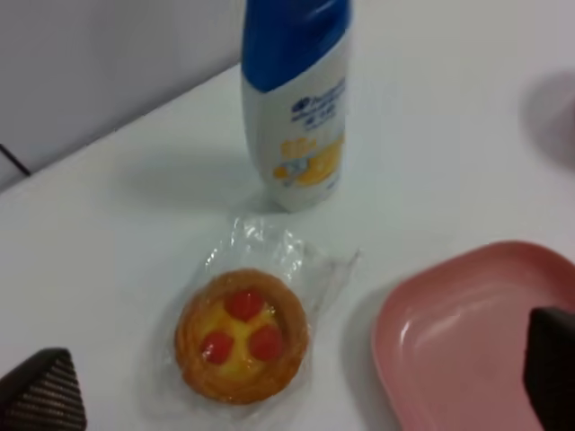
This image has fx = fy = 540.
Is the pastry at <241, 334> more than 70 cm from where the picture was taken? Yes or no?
No
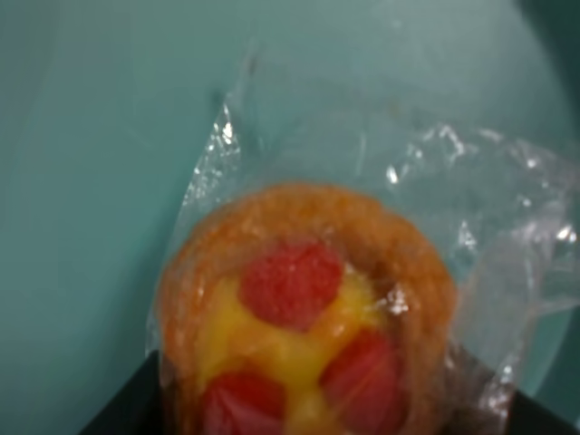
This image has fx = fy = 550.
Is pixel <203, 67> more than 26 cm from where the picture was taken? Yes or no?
No
